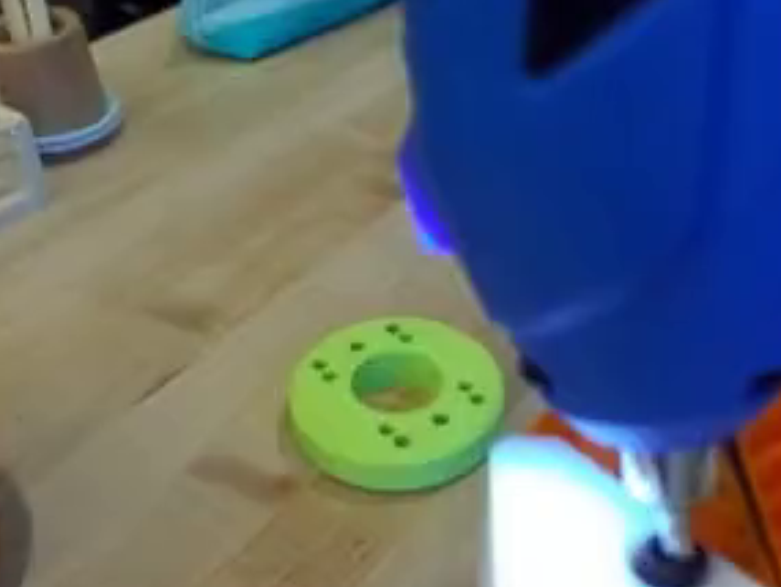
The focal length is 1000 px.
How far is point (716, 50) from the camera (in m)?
0.10
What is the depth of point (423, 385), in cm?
42.0
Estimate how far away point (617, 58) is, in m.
0.11
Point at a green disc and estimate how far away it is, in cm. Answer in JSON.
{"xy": [398, 382], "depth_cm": 42.5}
